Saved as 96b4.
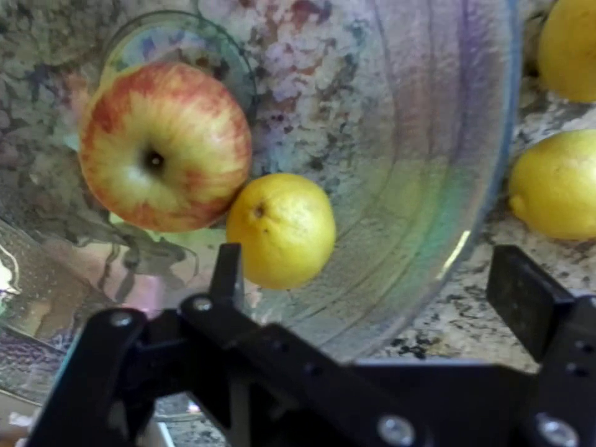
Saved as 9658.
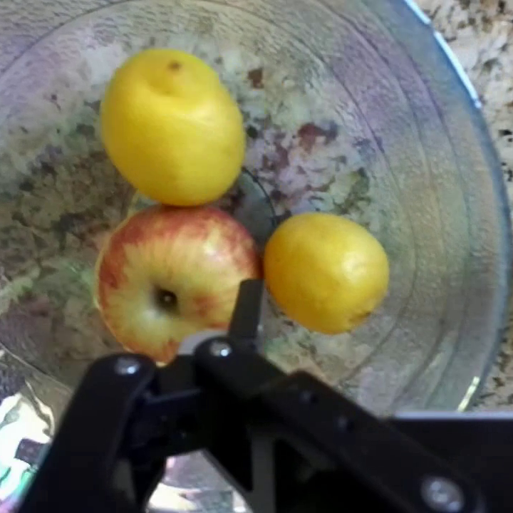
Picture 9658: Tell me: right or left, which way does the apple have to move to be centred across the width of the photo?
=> right
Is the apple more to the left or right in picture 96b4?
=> left
